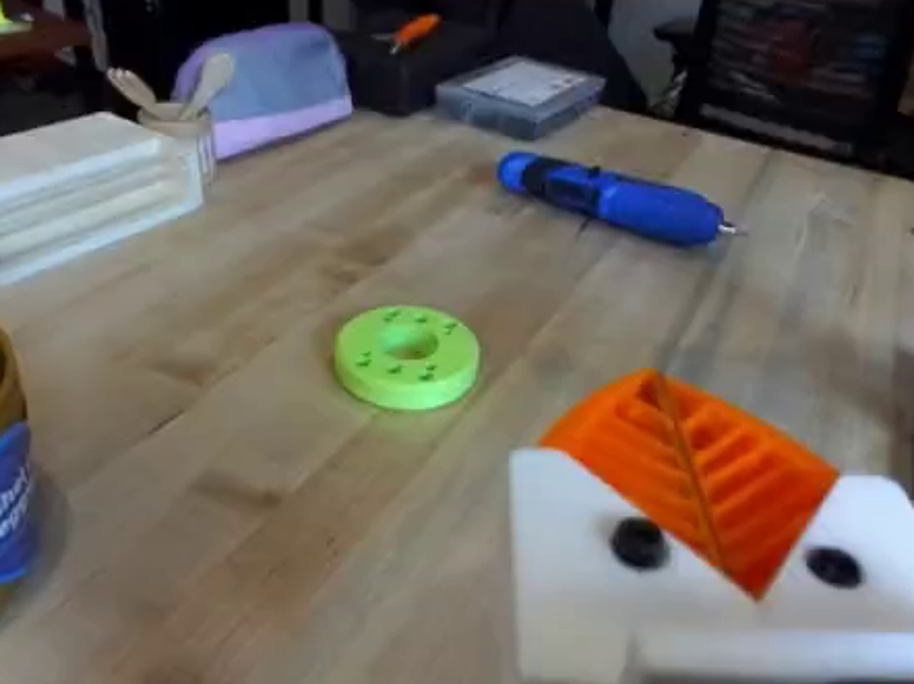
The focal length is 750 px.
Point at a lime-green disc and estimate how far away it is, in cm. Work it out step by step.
Location: (404, 350)
Opposite edges: (336, 357), (478, 357)
Apparent size = 478 - 336 = 142 px
True size ≈ 8.6 cm
Depth = focal length * true size / apparent size = 750 * 8.6 / 142 = 45.4 cm
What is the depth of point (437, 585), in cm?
34.5
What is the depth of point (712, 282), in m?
0.61
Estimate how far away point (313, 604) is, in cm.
33.1
